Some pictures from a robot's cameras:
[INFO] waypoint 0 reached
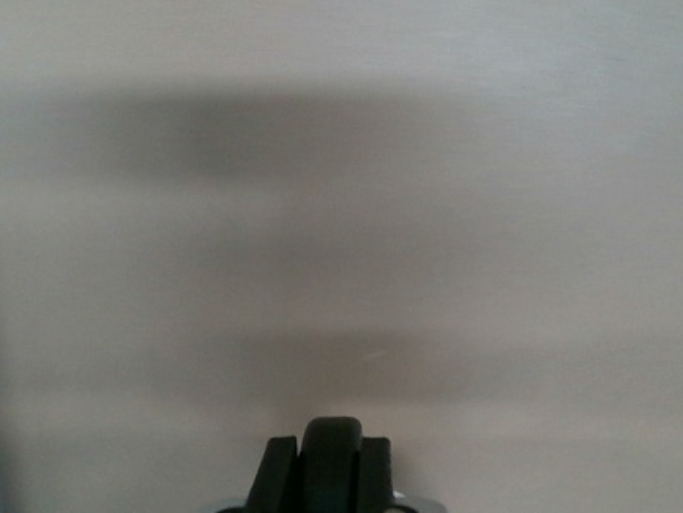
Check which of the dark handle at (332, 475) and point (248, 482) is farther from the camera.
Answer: point (248, 482)
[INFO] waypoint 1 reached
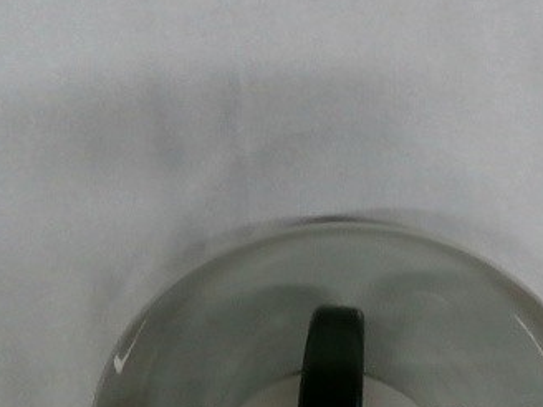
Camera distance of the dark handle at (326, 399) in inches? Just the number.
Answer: 6.3
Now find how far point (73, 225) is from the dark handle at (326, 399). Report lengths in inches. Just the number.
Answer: 4.8
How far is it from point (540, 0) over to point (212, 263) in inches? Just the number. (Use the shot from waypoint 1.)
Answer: 5.5
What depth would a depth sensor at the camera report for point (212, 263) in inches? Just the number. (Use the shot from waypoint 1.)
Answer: 9.0
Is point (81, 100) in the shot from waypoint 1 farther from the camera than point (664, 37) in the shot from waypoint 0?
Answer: yes
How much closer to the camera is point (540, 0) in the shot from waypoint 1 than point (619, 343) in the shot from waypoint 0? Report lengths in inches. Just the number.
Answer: 1.2
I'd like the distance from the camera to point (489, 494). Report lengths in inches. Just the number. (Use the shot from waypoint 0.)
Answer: 9.8
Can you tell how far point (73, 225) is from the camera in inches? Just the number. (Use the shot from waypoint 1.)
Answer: 9.5
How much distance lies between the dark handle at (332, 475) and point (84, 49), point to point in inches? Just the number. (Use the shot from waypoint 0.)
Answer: 6.5
